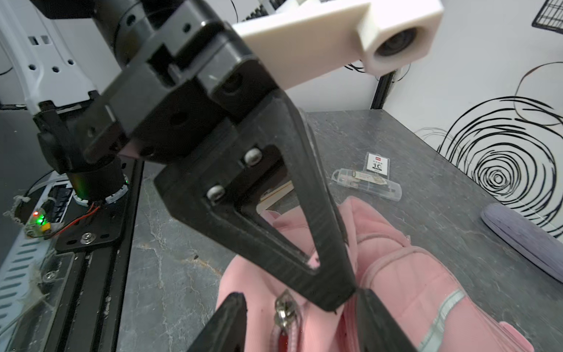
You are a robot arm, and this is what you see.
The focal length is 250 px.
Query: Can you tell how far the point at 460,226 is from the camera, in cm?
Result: Estimated at 44.7cm.
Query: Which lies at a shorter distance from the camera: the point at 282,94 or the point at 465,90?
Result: It looks like the point at 282,94 is nearer.
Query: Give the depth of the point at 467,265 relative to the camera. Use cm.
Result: The point at 467,265 sits about 38.6cm away.
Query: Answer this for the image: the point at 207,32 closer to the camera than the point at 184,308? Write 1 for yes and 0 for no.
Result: 1
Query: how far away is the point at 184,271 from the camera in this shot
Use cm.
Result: Its depth is about 33.8cm.
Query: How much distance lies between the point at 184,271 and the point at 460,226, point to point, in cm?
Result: Approximately 47.7cm.
